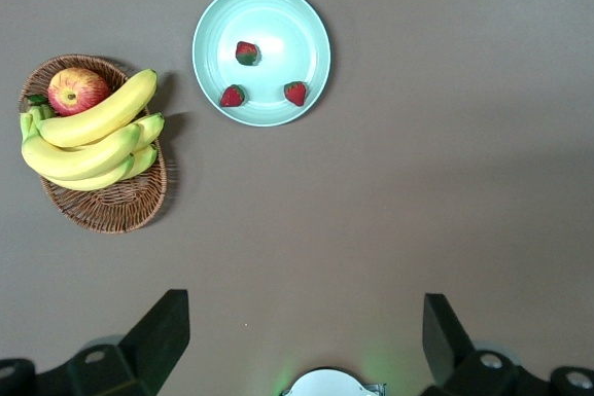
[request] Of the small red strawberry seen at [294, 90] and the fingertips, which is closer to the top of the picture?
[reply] the small red strawberry seen at [294, 90]
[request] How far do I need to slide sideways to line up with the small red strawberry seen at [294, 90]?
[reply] 4.3 cm left
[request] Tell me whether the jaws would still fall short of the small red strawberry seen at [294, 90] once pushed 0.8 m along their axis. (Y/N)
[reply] N
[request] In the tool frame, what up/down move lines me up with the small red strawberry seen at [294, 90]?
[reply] 13.1 cm up
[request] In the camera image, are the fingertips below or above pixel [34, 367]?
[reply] above
